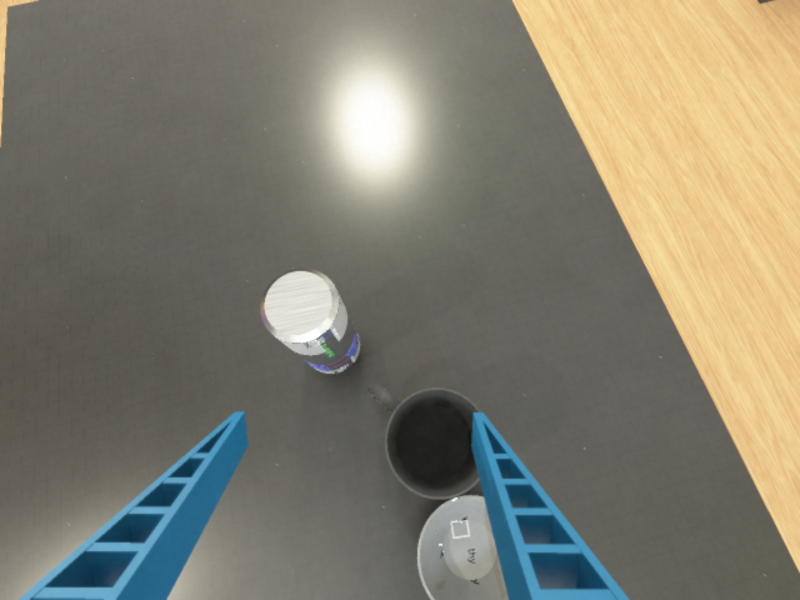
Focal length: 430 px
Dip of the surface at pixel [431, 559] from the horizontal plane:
52 degrees
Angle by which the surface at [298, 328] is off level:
1 degree
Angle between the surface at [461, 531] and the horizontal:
0 degrees
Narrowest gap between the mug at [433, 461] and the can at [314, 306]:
3.3 centimeters
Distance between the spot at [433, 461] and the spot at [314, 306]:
18.4 centimeters
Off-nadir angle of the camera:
19 degrees
